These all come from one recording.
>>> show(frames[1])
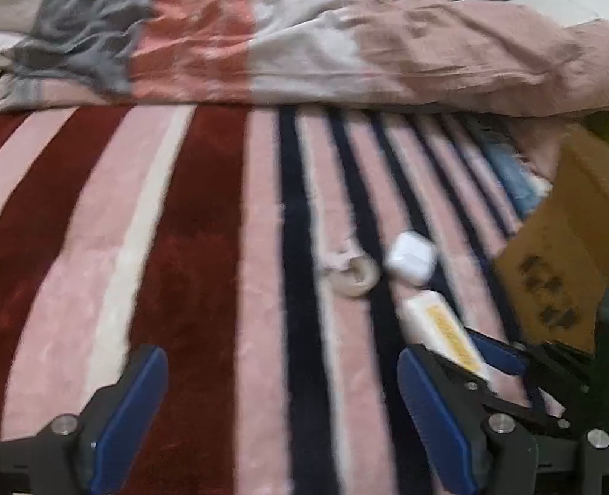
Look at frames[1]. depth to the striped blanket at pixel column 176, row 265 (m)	0.268
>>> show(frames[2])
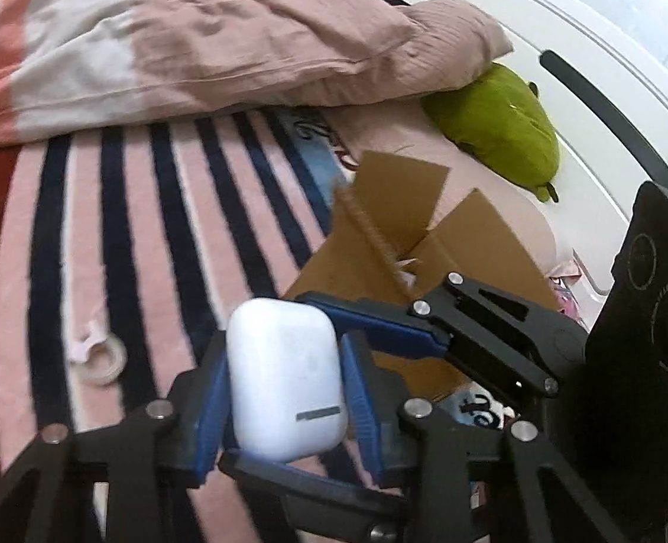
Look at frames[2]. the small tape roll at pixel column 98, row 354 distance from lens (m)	0.227
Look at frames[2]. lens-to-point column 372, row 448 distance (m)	0.076
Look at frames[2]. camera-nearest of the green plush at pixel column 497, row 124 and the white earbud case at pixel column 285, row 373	white earbud case
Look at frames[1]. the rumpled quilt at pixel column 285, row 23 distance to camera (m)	0.437
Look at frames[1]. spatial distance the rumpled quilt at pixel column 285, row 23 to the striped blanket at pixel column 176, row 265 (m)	0.367
